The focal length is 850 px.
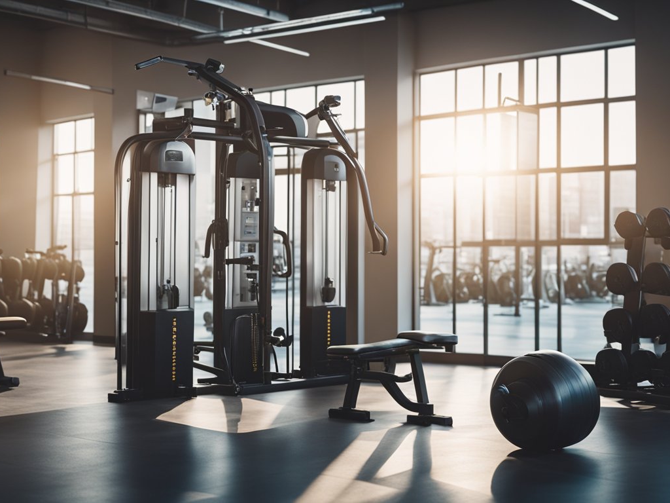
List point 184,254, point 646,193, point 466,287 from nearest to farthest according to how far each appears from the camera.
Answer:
1. point 184,254
2. point 646,193
3. point 466,287

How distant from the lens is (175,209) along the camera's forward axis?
679cm

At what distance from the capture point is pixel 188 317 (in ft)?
22.3

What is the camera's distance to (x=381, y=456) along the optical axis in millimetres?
4631

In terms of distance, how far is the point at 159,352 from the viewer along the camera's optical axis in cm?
667

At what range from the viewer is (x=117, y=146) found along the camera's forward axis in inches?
474

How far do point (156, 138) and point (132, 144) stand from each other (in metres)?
0.23

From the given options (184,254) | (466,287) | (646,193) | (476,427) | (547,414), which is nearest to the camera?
(547,414)

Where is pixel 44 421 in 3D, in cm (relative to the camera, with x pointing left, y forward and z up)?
(195, 569, -114)

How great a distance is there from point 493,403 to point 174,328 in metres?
2.87

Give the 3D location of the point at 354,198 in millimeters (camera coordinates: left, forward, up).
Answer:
(-174, 7685, 475)

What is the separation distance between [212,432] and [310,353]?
2271 millimetres

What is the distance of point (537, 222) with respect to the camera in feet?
30.6

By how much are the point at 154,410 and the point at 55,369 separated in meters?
2.97

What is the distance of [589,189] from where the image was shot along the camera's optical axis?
29.6ft

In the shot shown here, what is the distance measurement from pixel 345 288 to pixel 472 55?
3490 millimetres

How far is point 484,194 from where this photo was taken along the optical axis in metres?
9.73

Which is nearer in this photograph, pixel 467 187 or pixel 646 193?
pixel 646 193

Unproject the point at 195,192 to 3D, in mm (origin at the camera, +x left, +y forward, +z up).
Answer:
(1134, 6936, 477)

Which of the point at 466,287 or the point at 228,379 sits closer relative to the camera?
the point at 228,379

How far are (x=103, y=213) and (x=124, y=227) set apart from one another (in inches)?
220

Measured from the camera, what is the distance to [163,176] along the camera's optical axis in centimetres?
672
